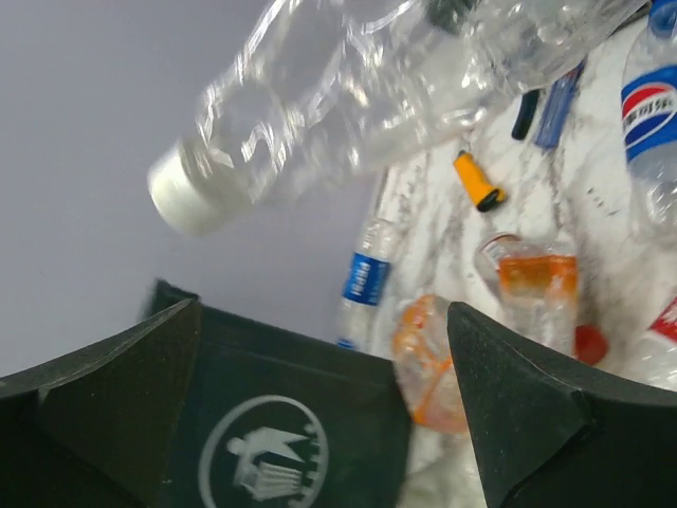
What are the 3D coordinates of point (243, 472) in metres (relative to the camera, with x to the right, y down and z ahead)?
(-0.096, 0.209, 0.404)

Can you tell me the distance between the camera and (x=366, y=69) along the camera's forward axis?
0.096 meters

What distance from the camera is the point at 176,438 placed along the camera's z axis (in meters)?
0.379

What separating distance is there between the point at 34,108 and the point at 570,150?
2.389 feet

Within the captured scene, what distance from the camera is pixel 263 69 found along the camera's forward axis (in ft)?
0.339

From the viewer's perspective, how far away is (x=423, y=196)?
2.168ft

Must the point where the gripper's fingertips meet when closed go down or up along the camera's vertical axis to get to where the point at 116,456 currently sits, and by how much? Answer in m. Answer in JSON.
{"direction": "down", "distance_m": 0.027}

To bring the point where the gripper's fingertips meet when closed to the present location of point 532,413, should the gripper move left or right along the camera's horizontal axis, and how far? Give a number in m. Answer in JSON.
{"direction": "right", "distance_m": 0.045}

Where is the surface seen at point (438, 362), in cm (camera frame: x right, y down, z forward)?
(10.4, 11.1, 44.6)

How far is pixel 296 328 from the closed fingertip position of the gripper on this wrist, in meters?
0.628

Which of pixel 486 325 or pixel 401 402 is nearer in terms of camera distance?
pixel 486 325

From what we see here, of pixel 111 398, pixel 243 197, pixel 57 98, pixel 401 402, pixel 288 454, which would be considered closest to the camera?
pixel 111 398

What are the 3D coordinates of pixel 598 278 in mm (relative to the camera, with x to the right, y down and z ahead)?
(229, 17, 367)

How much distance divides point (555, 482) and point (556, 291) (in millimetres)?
257

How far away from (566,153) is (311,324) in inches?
19.96

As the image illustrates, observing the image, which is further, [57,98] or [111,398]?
[57,98]

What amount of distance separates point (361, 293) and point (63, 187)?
1.593 ft

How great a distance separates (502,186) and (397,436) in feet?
1.094

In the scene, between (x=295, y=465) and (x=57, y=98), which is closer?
(x=295, y=465)

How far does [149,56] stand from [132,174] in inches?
7.77

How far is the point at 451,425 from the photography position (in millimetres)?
428

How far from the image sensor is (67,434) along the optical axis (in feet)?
0.254

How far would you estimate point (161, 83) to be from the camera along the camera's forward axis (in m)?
0.682

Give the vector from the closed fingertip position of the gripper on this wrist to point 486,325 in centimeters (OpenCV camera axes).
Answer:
(4.7, 0.0, -3.3)

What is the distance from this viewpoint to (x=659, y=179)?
1.017 ft

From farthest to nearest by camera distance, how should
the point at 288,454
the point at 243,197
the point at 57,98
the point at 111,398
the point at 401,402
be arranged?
the point at 57,98 → the point at 401,402 → the point at 288,454 → the point at 243,197 → the point at 111,398

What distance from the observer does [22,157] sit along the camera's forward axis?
604mm
